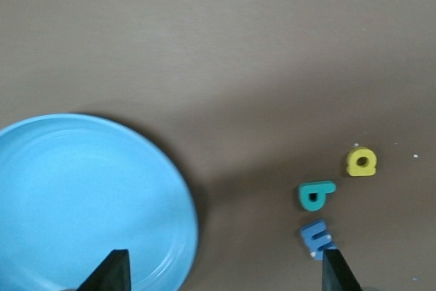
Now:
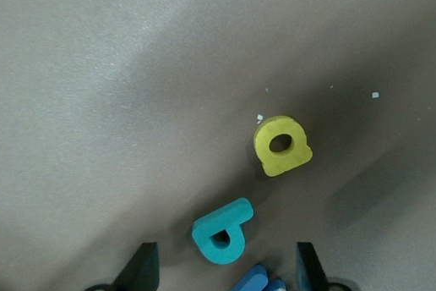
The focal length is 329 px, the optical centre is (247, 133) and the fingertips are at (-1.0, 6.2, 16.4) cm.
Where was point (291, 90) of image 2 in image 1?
[377, 137]
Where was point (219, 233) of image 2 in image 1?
[313, 193]
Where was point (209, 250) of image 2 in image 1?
[304, 200]
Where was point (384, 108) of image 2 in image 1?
[417, 164]
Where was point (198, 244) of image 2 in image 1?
[300, 195]
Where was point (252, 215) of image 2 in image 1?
[333, 191]
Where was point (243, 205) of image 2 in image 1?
[331, 184]
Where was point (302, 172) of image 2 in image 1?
[366, 180]
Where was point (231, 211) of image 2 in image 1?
[323, 185]
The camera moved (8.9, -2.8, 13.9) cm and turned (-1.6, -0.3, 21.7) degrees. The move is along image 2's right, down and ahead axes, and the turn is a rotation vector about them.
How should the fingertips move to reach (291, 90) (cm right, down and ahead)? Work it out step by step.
Same point in image 1: (377, 137)
Lens distortion: small
With the camera's turn undone = (377, 137) rotated by (1.6, 0.3, -21.7) degrees = (370, 79)
Parallax in x = 370 − 291 = 79 px
Pixels from centre = 370 − 247 = 123 px
Depth = (focal length × move right − pixels from centre × move ahead) ÷ parallax = (329 × 8.9 − 123 × 13.9) ÷ 79 = (2928.1 − 1709.7) ÷ 79 = 1218.4 ÷ 79 = 15.4 cm
Right of the camera = (x − centre x) × depth ÷ focal length = (291 − 247) × 15.4 ÷ 329 = 2.1 cm
Down from the camera = (y − centre y) × depth ÷ focal length = (90 − 133) × 15.4 ÷ 329 = -2.0 cm
Offset = (right, down, depth) − fingertips = (2.1, -2.0, 15.4) − (-1.0, 6.2, 16.4) = (3.1, -8.2, -1.0) cm
If I closed now, would that point be between the fingertips? no
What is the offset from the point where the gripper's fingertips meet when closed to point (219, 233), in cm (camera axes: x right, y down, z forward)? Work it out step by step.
Same point in image 1: (313, 193)
Lens distortion: small
With the camera's turn undone = (313, 193) rotated by (1.6, 0.3, -21.7) degrees = (330, 155)
Parallax in x = 330 − 219 = 111 px
Pixels from centre = 330 − 247 = 83 px
Depth = (focal length × move right − pixels from centre × move ahead) ÷ parallax = (329 × 8.9 − 83 × 13.9) ÷ 111 = (2928.1 − 1153.7) ÷ 111 = 1774.4 ÷ 111 = 16.0 cm
Right of the camera = (x − centre x) × depth ÷ focal length = (219 − 247) × 16.0 ÷ 329 = -1.4 cm
Down from the camera = (y − centre y) × depth ÷ focal length = (233 − 133) × 16.0 ÷ 329 = 4.9 cm
Offset = (right, down, depth) − fingertips = (-1.4, 4.9, 16.0) − (-1.0, 6.2, 16.4) = (-0.4, -1.3, -0.4) cm
If I closed now, would that point be between the fingertips? maybe
